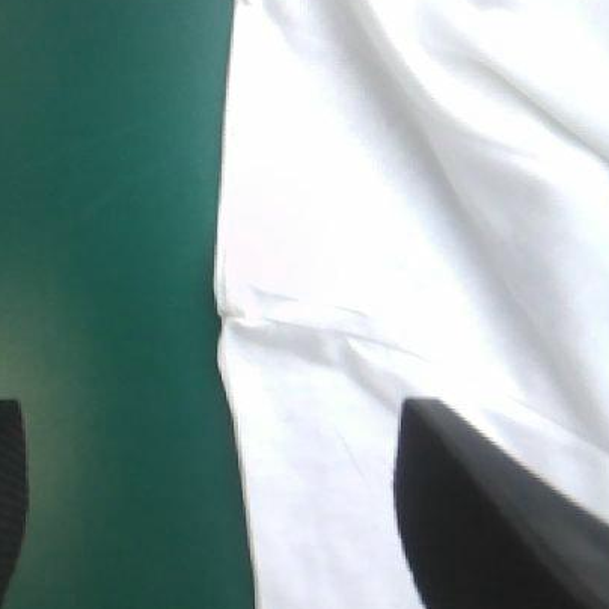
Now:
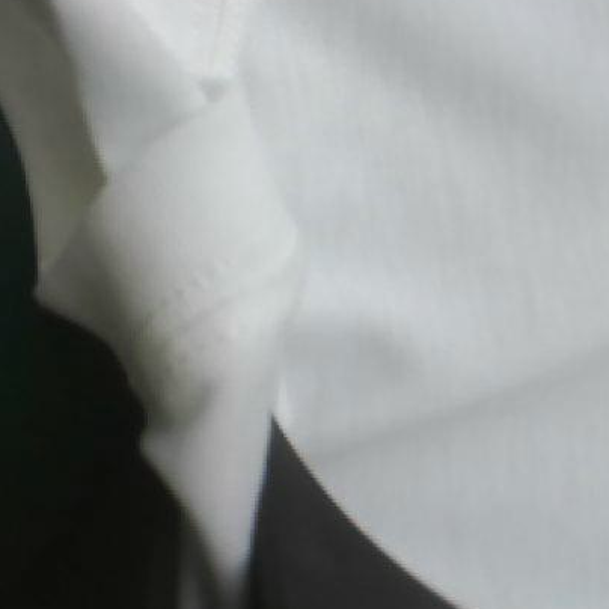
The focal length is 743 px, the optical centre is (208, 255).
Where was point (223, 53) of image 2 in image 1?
[511, 373]
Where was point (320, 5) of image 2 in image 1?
[556, 345]
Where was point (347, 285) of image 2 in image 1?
[584, 476]
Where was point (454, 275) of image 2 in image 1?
out of view
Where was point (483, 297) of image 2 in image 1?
out of view
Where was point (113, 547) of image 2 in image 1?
on the gripper
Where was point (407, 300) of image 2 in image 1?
out of view
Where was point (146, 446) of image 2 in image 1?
on the gripper
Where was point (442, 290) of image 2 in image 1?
out of view
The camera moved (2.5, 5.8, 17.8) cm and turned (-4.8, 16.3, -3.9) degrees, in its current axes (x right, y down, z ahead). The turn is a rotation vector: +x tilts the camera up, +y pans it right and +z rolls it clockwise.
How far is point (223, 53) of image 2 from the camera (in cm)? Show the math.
Same point in image 1: (511, 373)
Lens distortion: small
With the camera's turn undone = (511, 373) rotated by (4.8, -16.3, 3.9) degrees = (277, 316)
Parallax in y = 316 − 53 = 263 px
Pixels from centre = 316 − 255 = 61 px
Depth = (focal length × move down − pixels from centre × move ahead) / parallax = (743 × 5.8 − 61 × 17.8) / 263 = (4309.4 − 1085.8) / 263 = 3223.6 / 263 = 12.3 cm
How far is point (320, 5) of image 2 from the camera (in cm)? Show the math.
Same point in image 1: (556, 345)
Lens distortion: small
With the camera's turn undone = (556, 345) rotated by (4.8, -16.3, 3.9) degrees = (317, 292)
Parallax in y = 292 − 5 = 287 px
Pixels from centre = 292 − 255 = 37 px
Depth = (focal length × move down − pixels from centre × move ahead) / parallax = (743 × 5.8 − 37 × 17.8) / 287 = (4309.4 − 658.6) / 287 = 3650.8 / 287 = 12.7 cm
